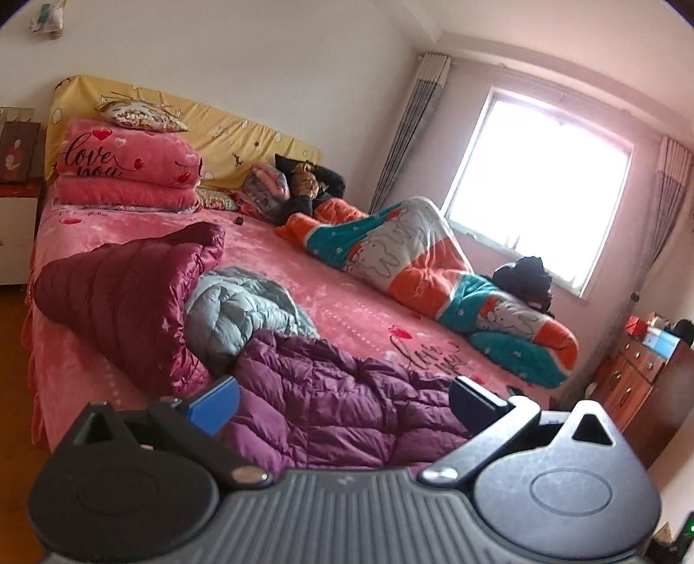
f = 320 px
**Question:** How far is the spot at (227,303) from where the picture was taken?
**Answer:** 18.3 inches

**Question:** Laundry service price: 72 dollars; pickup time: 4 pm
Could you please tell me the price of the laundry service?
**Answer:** The laundry service costs 72 dollars.

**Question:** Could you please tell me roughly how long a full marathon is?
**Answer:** About 42 kilometres

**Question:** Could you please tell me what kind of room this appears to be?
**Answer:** A bedroom

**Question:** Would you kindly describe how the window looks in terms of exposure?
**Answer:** Very bright and overexposed

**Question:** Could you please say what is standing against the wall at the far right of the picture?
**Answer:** It is a brown wooden cabinet with some items on top.

